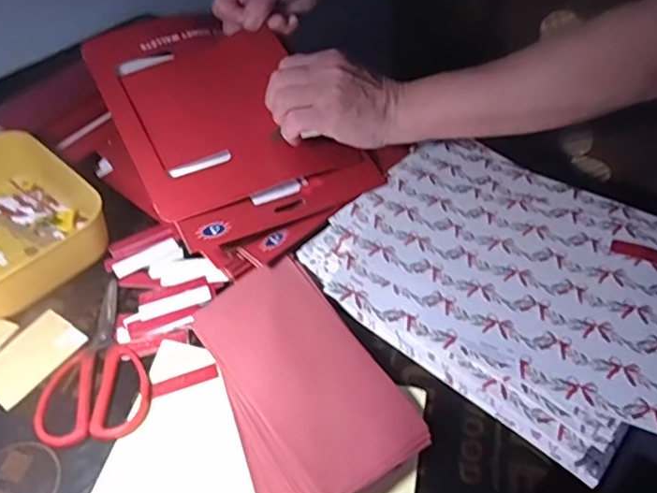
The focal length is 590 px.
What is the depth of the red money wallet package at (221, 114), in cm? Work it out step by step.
Edges: (174, 15), (259, 195)
Real size ≈ 18.7 cm
Size in pixels = √((259 − 174)² + (195 − 15)²) = 199 px
Depth = focal length × real size ÷ size in pixels = 590 × 18.7 ÷ 199 = 55.4 cm
